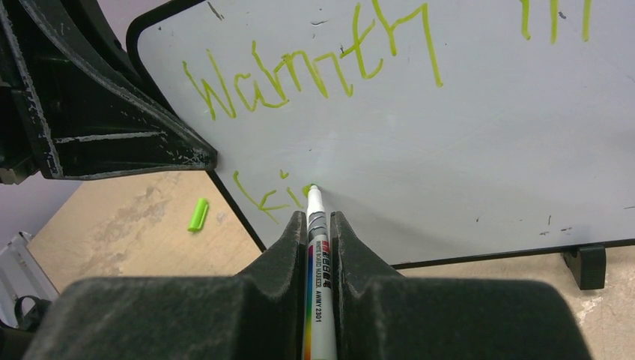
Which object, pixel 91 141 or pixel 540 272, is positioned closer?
pixel 91 141

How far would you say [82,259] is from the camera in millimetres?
433

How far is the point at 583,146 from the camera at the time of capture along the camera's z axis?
160mm

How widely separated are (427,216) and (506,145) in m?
0.062

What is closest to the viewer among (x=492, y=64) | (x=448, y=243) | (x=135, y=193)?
(x=492, y=64)

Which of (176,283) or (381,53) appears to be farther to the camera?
(381,53)

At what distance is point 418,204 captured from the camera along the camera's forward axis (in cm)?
20.0

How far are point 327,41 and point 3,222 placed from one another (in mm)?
628

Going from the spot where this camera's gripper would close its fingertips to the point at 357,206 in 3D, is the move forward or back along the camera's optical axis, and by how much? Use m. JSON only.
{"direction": "forward", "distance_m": 0.062}

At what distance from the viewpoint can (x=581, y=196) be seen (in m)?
0.178

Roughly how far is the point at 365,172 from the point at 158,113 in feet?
0.395

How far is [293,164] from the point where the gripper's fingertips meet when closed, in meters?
0.064

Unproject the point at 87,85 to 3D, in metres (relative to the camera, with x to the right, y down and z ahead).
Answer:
(-0.119, -0.050, 0.162)

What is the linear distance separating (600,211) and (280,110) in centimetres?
18.8

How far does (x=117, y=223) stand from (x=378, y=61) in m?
0.443

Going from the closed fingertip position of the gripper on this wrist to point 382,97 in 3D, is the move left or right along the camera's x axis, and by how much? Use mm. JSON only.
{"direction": "right", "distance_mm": 31}

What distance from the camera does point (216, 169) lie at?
8.27 inches

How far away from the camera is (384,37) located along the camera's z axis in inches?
5.71

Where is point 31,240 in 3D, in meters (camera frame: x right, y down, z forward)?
(-0.477, 0.090, 0.525)

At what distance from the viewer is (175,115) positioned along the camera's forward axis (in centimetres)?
18.9

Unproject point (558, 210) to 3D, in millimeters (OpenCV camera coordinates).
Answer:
(136, 15, 186)

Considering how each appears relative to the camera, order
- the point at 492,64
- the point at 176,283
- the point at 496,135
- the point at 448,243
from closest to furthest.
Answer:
the point at 176,283 < the point at 492,64 < the point at 496,135 < the point at 448,243

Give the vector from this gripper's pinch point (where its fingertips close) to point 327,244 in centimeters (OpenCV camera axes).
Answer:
(0.3, -0.4, -2.9)

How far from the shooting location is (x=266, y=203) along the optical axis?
22.1cm

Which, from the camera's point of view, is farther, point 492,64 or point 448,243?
point 448,243

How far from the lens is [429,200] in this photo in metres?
0.197

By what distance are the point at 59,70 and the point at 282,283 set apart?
0.535 feet
